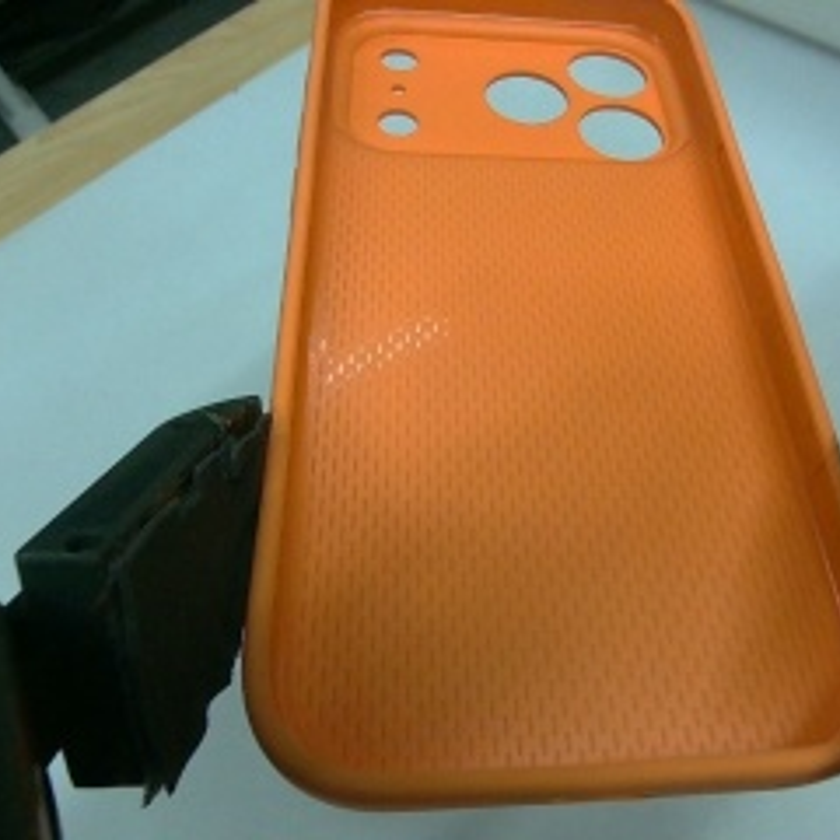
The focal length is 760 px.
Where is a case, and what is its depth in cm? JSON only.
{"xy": [554, 435], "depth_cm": 10.1}
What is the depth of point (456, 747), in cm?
8.1
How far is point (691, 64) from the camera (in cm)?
14.3
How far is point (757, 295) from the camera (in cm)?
11.0
